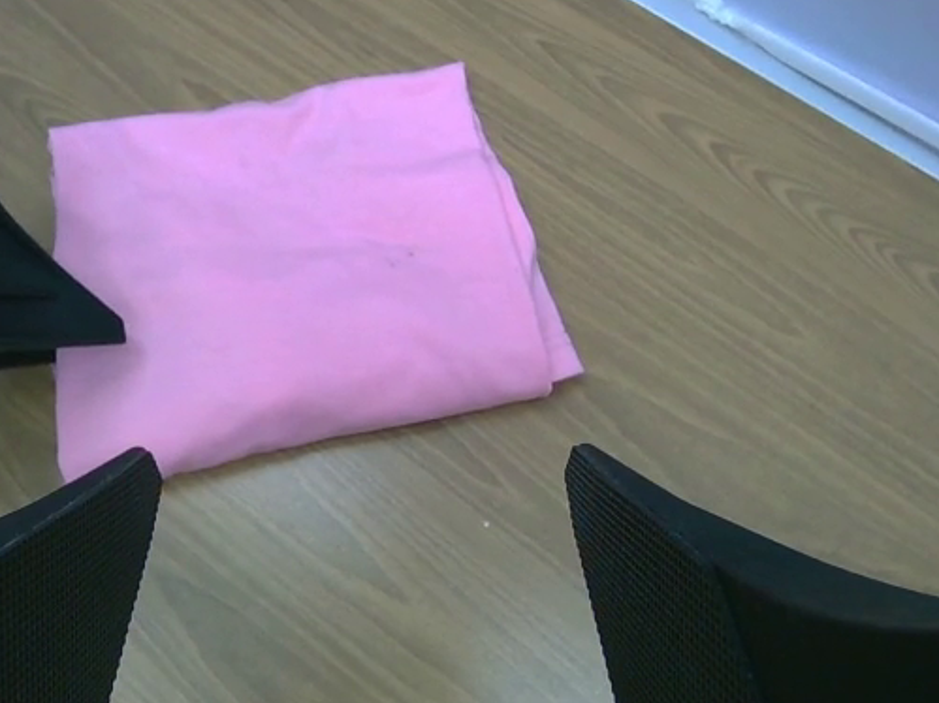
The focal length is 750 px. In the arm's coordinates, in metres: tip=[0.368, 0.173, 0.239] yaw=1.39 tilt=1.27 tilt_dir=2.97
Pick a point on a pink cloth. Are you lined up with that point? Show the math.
Pink cloth: at (313, 260)
Spot straight below the gripper: (385, 588)
Offset right in the picture ≈ -0.039 m
Offset up in the picture ≈ 0.172 m
Picture right, in the arm's axes = (cos(yaw), sin(yaw)) = (cos(1.39), sin(1.39)) = (0.180, 0.984)
Picture up, in the arm's axes = (-sin(yaw), cos(yaw)) = (-0.984, 0.180)
Move = offset right · picture right + offset up · picture up = -0.039 · (0.180, 0.984) + 0.172 · (-0.984, 0.180) = (-0.176, -0.007) m
Target = tip + move = (0.368, 0.173) + (-0.176, -0.007) = (0.192, 0.166) m
Length of the move = √((-0.176)² + (-0.007)²) = 0.176 m
Lined up (within 0.02 m)? 0.176 ≥ 0.02, so no
